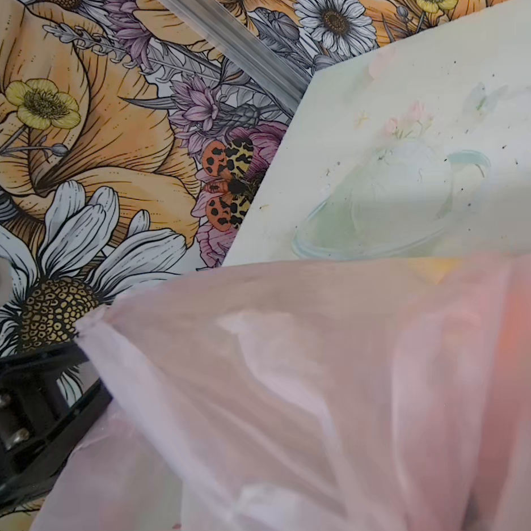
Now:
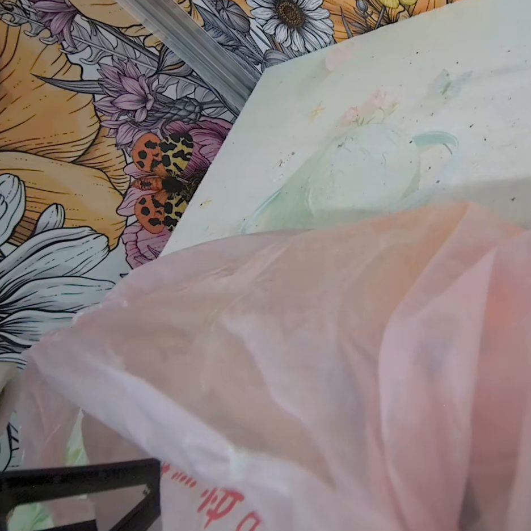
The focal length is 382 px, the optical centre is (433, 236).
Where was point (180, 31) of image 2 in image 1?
[238, 42]
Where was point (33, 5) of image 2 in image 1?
[116, 34]
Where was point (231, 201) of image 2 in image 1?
[285, 206]
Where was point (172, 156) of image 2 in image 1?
[235, 160]
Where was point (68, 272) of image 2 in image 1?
[155, 268]
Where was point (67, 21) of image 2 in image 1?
[144, 45]
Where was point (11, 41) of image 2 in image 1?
[101, 69]
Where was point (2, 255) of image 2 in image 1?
[104, 255]
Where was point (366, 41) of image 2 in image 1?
[406, 48]
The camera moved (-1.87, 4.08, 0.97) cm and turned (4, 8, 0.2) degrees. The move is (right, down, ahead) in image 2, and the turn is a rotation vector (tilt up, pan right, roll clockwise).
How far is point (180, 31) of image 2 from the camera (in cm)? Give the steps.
Same point in image 1: (238, 42)
Lens distortion: small, but non-square pixels can throw off triangulation
Estimated depth ≈ 58.0 cm
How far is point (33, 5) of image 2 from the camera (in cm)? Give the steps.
Same point in image 1: (116, 34)
Lens distortion: small, but non-square pixels can throw off triangulation
Estimated depth ≈ 46.5 cm
